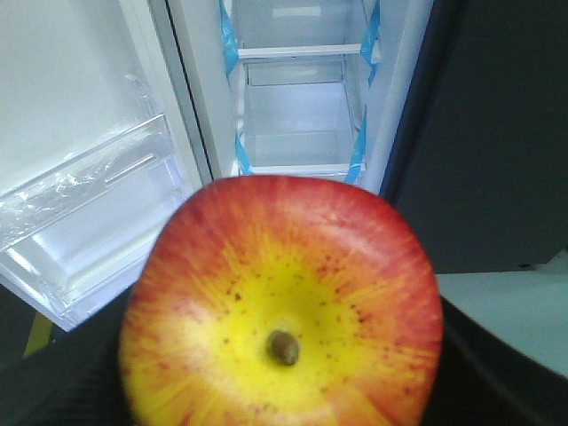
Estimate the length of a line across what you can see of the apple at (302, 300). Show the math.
Real size: about 6.2 cm
Edge pixels: (130, 300), (439, 300)
Apparent size = 439 - 130 = 309 px
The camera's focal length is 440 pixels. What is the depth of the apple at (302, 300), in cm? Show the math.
Depth = focal length * real size / apparent size = 440 * 6.2 / 309 = 8.8 cm
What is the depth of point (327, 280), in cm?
8.7
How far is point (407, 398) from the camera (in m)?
0.08
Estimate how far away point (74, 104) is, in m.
0.57
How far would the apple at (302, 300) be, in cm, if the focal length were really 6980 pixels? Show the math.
Depth = focal length * real size / apparent size = 6980 * 6.2 / 309 = 140.1 cm
